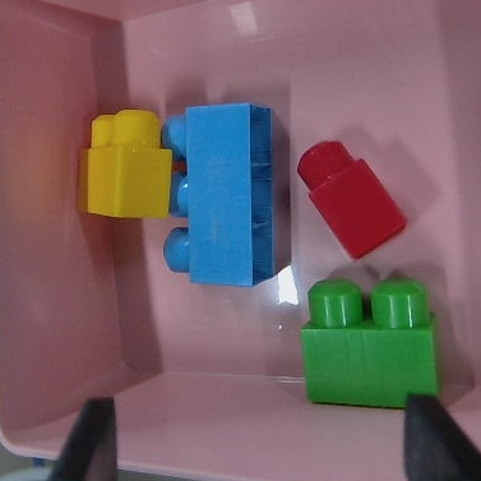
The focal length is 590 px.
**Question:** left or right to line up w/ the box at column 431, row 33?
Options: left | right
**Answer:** right

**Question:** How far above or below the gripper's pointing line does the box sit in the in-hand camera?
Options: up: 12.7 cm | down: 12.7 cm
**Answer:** up: 12.7 cm

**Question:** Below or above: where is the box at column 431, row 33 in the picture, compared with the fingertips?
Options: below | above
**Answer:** above

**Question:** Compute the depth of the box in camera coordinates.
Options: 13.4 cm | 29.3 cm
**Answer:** 29.3 cm

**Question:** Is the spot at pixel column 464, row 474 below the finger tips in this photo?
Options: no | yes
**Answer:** yes

